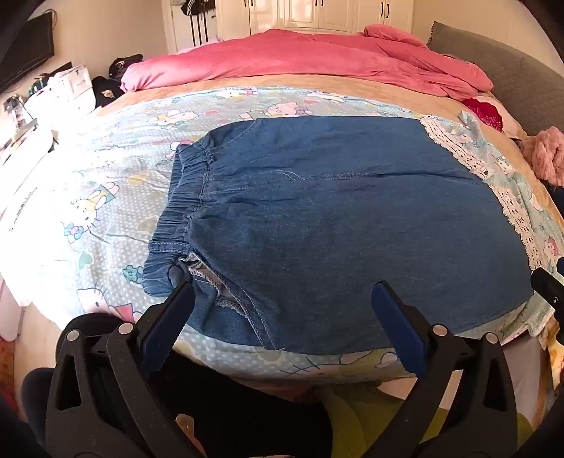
How far is it from the surface at (302, 95) over to the surface at (226, 227) in cm? Digits only.
=> 42
Estimate the extra distance from the camera to the surface at (270, 159) compared with the surface at (382, 305). I need it in cm. Digits only.
=> 16
Distance of the surface at (302, 95) from the lens in cm? Digits only.
=> 44
Estimate how far from the lens the surface at (118, 181) is. I need it in cm. Digits only.
=> 26
Between the surface at (118, 181) and the surface at (270, 159), how far is it in cm? Digits only.
=> 23
Which is more close to camera, the surface at (408, 173) or the surface at (460, 289)?
=> surface at (460, 289)
What is the Euclidean distance between the surface at (460, 289) and the surface at (408, 173) in cm? Digits only.
=> 16
